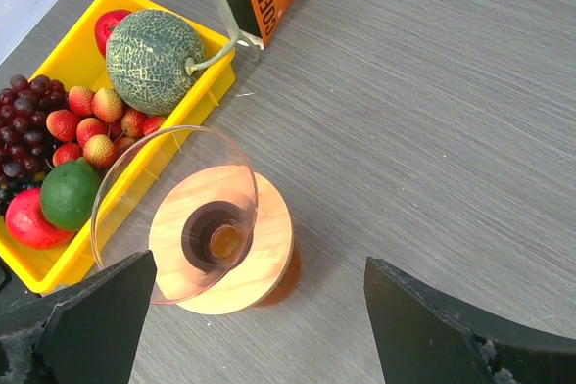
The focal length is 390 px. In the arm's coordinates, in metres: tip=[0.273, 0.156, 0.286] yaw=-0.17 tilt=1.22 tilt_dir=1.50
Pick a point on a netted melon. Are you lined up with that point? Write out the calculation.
Netted melon: pixel (150, 47)
Going straight down, the gripper lands at: (327, 319)
Error right in the image ≈ -0.164 m
Error up in the image ≈ 0.277 m
Image right, in the arm's axes = (cos(yaw), sin(yaw)) = (cos(-0.17), sin(-0.17)) = (0.986, -0.169)
Image up, in the arm's axes = (-sin(yaw), cos(yaw)) = (0.169, 0.986)
Move = error right × image right + error up × image up = -0.164 × (0.986, -0.169) + 0.277 × (0.169, 0.986) = (-0.115, 0.301) m
New position = tip + move = (0.273, 0.156) + (-0.115, 0.301) = (0.158, 0.457) m
Length of the move = √((-0.115)² + 0.301²) = 0.322 m
Lined up (within 0.02 m)? 0.322 ≥ 0.02, so no
